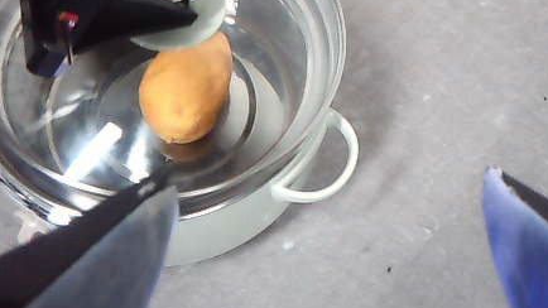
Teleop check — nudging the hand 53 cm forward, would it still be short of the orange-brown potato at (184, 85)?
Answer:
no
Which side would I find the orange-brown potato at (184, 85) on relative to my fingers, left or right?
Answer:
left
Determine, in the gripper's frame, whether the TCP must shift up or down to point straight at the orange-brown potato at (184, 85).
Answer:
down
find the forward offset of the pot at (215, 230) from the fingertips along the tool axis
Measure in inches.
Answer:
7.8 in
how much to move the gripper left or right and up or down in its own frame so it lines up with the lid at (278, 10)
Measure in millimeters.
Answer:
left: 40 mm, down: 42 mm
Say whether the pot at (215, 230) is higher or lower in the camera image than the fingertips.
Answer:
lower
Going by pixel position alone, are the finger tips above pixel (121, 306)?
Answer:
yes
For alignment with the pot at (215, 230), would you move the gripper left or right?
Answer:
left
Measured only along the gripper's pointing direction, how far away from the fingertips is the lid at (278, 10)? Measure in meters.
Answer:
0.308 m
